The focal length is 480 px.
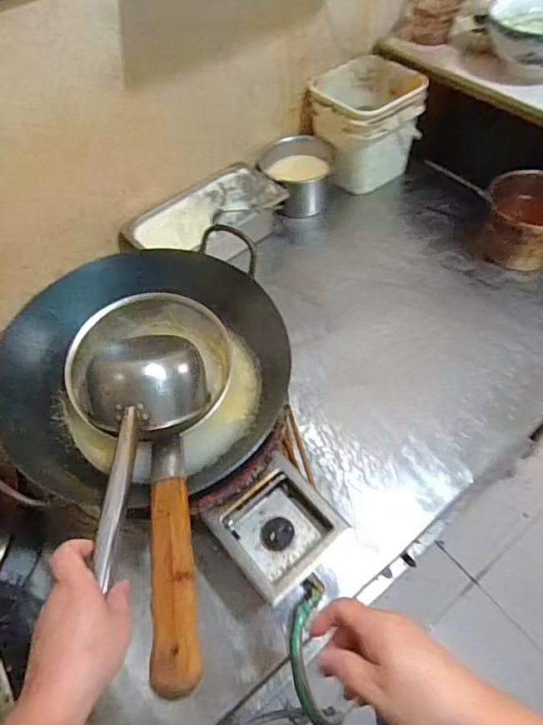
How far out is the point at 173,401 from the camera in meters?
0.635

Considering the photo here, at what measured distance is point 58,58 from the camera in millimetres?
754

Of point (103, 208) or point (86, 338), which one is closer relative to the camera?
point (86, 338)

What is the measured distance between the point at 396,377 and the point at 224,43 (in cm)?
69.4

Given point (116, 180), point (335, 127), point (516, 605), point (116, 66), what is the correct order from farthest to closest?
point (516, 605), point (335, 127), point (116, 180), point (116, 66)

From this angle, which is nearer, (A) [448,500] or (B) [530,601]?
(A) [448,500]

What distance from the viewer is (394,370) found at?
33.64 inches

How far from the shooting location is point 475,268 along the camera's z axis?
3.201ft

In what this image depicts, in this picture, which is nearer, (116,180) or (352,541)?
(352,541)

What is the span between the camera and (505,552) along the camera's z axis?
140.2 cm

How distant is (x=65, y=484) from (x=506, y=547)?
1297mm

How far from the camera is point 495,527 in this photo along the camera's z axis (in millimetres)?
1427

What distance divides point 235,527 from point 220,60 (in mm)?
844

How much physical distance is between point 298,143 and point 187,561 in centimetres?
97.1

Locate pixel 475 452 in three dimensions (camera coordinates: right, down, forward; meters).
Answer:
(0.322, 0.141, 0.762)

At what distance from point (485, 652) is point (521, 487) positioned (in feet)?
1.564

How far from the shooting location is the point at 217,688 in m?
0.605

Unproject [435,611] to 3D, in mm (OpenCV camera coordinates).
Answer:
(461, 697, 1355)

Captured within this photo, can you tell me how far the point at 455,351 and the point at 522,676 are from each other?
3.256 feet

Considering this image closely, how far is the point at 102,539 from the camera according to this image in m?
0.491

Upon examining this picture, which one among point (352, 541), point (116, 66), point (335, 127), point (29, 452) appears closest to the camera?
point (29, 452)

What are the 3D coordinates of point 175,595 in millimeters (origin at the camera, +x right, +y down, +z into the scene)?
(-80, 194, 403)

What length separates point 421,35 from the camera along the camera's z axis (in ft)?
3.623
